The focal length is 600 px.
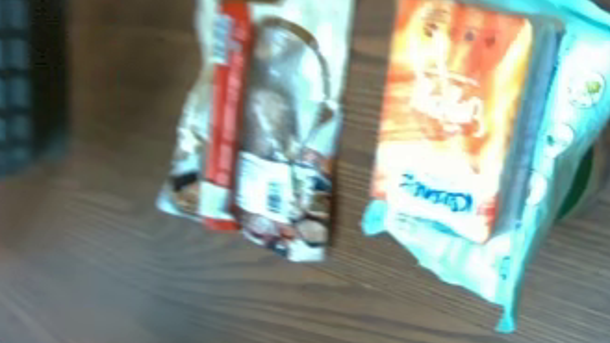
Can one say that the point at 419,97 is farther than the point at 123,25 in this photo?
No

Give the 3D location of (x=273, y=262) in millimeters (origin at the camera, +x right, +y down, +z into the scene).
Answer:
(-22, 68, 455)

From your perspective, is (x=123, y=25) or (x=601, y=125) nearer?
(x=601, y=125)

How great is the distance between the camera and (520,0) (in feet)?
0.648

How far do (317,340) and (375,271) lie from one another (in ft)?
0.260

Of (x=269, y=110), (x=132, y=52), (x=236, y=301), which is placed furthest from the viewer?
(x=132, y=52)

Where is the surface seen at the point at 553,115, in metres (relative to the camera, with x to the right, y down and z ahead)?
(0.082, -0.018, 0.193)

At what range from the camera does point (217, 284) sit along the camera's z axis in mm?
504

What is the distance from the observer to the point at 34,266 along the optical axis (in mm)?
734

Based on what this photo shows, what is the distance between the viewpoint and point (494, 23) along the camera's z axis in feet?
0.586

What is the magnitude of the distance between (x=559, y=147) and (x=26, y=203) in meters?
0.671

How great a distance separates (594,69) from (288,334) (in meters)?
0.327

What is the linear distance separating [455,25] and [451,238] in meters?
0.085

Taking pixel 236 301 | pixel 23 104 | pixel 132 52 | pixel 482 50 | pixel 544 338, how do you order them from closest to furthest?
1. pixel 482 50
2. pixel 544 338
3. pixel 236 301
4. pixel 132 52
5. pixel 23 104

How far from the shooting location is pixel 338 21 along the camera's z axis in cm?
37.4

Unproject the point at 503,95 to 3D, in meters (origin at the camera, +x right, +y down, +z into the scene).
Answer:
(0.062, -0.024, 0.182)

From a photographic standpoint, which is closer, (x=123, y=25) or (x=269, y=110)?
(x=269, y=110)

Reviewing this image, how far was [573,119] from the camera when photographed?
0.623 ft

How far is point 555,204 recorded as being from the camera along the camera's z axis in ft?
0.682

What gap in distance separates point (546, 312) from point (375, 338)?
122mm

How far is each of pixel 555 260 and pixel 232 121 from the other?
0.224 metres

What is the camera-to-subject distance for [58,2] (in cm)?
60.4

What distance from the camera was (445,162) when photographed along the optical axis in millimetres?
200
